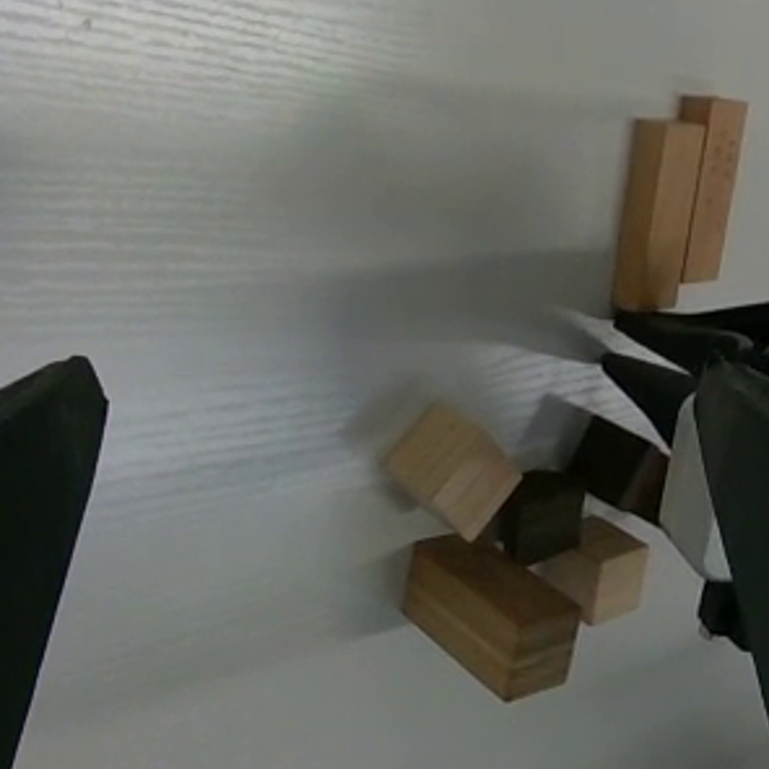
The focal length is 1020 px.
After the wrist spins the camera 360 degrees about its viewing axis, where does the tan cube at pixel (x=598, y=575) appear, left or right? -> Right.
Told to pick the object farther right in the photo, which should the robot choose: the larger tan block at pixel (x=448, y=461) or the tan cube at pixel (x=598, y=575)? -> The tan cube.
